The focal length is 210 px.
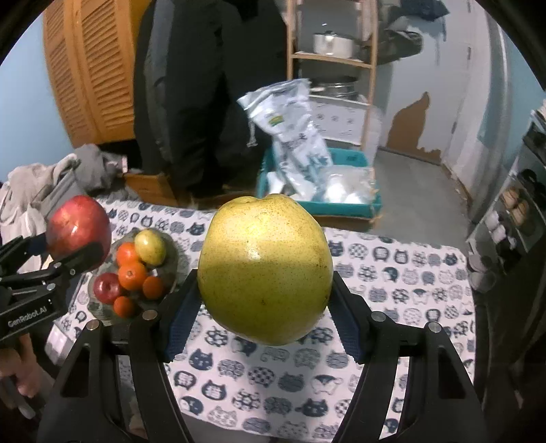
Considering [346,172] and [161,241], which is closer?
[161,241]

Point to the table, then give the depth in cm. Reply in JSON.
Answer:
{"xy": [392, 283], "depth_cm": 36.0}

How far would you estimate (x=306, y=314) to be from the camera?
0.08 meters

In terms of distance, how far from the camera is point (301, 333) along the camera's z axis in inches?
3.54

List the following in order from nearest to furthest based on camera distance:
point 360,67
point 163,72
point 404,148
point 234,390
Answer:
point 234,390, point 163,72, point 360,67, point 404,148

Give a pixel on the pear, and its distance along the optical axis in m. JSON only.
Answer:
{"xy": [265, 269], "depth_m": 0.079}

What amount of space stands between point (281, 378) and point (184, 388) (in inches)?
6.10

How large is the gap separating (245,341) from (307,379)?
12.2cm

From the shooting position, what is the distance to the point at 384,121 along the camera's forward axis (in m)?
1.27

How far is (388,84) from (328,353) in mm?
1111

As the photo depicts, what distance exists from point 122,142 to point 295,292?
120.5cm

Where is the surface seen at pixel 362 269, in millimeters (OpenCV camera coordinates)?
(201, 100, 387)

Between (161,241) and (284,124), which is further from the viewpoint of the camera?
(284,124)

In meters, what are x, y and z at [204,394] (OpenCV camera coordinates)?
(-0.091, 0.268, 0.232)

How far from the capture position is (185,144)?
22.77 inches

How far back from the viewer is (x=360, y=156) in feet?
2.22

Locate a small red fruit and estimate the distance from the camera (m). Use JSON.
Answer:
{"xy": [107, 288], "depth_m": 0.321}

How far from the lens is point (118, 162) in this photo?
2.895 ft

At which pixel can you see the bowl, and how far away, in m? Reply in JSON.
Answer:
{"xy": [170, 269], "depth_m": 0.407}

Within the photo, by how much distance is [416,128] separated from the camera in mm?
1210

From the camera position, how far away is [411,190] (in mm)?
1113
